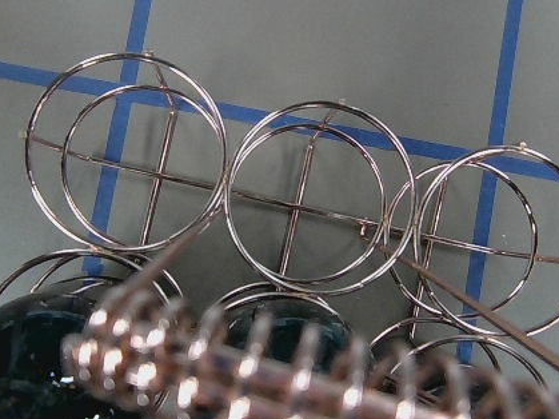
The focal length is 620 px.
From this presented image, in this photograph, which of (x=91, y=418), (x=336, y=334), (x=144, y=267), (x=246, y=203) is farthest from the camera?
(x=246, y=203)

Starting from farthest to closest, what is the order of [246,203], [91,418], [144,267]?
[246,203] > [144,267] > [91,418]

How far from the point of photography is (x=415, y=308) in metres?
0.384

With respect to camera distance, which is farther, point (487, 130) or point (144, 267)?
point (487, 130)

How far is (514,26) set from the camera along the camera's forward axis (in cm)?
39.9

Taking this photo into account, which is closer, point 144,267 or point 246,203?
point 144,267

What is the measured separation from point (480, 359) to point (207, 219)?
194 mm

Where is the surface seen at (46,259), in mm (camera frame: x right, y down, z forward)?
(-141, 30, 375)

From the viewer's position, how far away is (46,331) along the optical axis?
0.216 m

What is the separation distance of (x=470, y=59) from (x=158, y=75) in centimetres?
19.9

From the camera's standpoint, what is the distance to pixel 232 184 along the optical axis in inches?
15.14

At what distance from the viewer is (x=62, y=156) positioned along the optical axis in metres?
0.377

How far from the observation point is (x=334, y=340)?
184mm

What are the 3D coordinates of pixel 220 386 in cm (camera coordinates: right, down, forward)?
(-1.4, 4.3, 15.0)

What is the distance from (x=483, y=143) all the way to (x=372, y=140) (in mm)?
72

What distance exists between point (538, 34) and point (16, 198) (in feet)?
1.136

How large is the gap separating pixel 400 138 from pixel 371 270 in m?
0.086

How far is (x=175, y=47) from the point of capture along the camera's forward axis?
385 mm

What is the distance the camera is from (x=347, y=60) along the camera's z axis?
1.284ft

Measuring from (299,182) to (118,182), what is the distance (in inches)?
4.39

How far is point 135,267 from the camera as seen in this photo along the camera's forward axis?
35.9 centimetres

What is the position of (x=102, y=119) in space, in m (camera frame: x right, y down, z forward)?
(-0.109, -0.055, 0.381)

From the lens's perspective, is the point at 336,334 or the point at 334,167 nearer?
the point at 336,334
